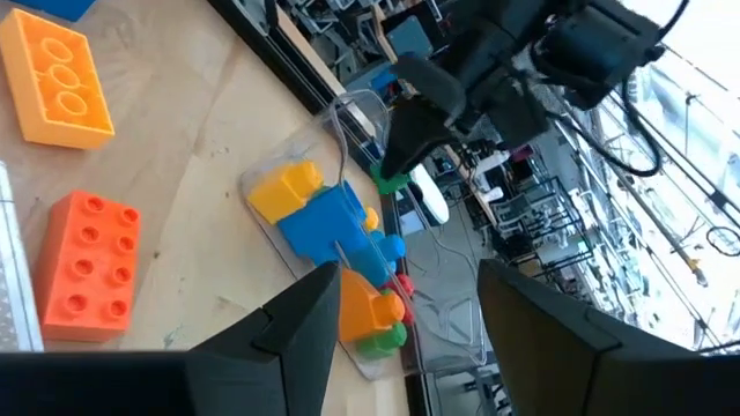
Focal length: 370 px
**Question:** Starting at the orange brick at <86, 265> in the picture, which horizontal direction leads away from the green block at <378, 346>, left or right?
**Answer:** left

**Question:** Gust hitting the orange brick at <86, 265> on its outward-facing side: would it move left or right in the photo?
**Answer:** right

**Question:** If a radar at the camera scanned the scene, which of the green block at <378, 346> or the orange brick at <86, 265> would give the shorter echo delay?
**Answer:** the orange brick

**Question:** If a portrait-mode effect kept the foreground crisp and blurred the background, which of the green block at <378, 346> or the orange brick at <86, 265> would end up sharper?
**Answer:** the orange brick

